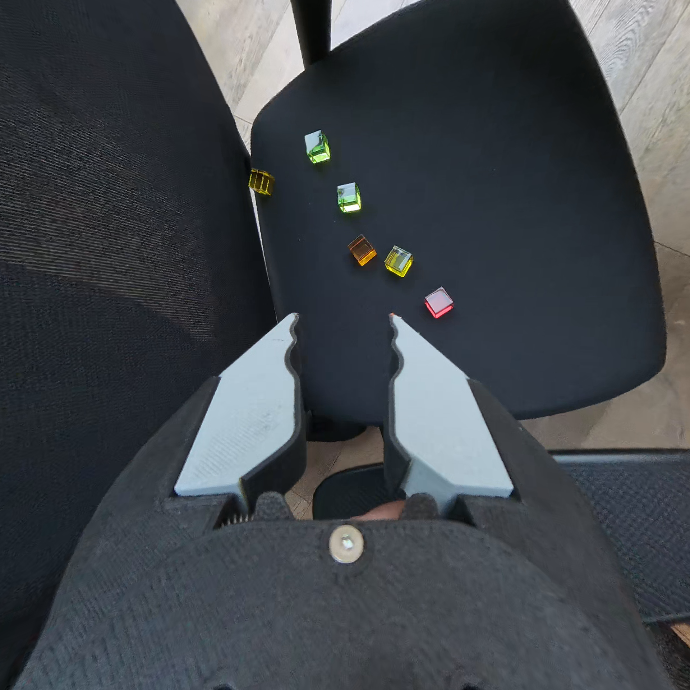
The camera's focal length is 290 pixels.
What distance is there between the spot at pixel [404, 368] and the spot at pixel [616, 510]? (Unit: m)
0.152 metres
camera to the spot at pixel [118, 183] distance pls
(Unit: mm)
187 millimetres
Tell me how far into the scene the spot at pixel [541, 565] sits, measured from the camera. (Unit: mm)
51 millimetres
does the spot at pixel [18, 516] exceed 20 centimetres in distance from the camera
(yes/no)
no
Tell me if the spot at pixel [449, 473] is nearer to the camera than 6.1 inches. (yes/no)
yes
